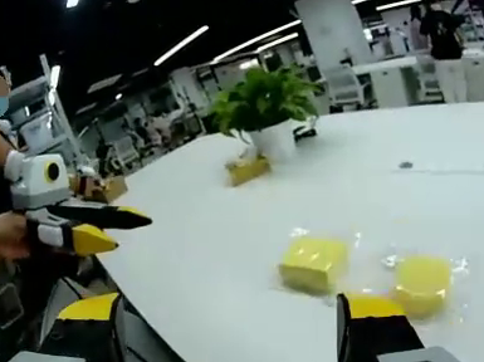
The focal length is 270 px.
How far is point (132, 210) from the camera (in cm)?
31.6
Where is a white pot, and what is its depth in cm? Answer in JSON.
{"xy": [273, 141], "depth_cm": 83.3}
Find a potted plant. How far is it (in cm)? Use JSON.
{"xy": [262, 104], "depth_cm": 74.2}
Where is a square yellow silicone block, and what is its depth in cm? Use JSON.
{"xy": [312, 264], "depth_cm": 33.8}
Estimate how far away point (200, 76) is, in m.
5.441
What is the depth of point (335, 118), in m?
1.148
